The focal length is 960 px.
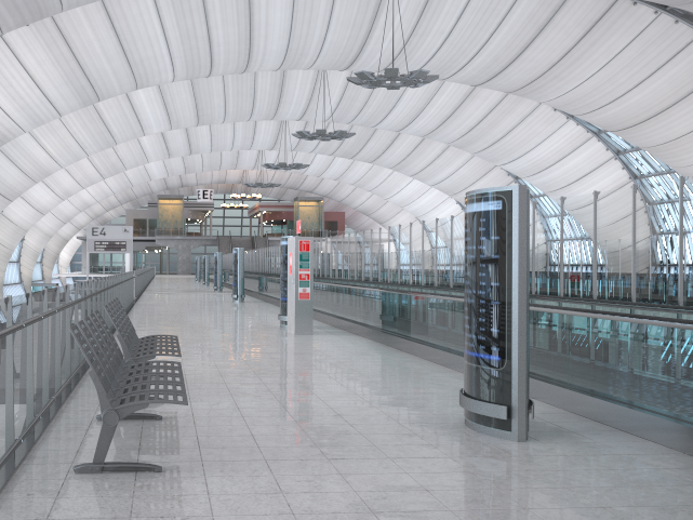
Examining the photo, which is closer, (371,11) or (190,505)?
(190,505)

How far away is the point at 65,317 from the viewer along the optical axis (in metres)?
9.86

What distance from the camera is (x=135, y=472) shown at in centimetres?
583

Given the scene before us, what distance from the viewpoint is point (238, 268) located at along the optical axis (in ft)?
107

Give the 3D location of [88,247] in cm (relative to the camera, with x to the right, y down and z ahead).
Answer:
(-881, -44, 3212)

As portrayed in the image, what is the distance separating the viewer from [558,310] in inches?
359

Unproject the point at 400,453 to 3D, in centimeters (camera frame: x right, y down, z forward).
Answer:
(36, 132, 661)

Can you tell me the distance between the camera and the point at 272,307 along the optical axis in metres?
29.0

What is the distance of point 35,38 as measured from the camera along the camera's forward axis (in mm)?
41258

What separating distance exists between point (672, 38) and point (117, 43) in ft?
85.3

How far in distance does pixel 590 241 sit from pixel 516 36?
121 feet

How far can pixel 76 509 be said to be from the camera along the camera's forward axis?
4905 millimetres

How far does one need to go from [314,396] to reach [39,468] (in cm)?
389

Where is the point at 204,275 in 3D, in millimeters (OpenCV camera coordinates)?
(-8645, 928, 58008)

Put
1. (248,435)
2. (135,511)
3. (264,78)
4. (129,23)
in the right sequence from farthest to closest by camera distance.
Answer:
(264,78) → (129,23) → (248,435) → (135,511)

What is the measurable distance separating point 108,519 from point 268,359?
27.1 ft

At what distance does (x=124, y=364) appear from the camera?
7.99m

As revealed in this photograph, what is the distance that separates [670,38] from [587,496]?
44.8 m

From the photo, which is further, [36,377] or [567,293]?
[567,293]

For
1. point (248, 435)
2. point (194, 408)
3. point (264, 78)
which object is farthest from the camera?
point (264, 78)

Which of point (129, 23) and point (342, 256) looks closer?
point (342, 256)

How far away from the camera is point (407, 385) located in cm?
1039

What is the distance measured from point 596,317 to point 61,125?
56.8m
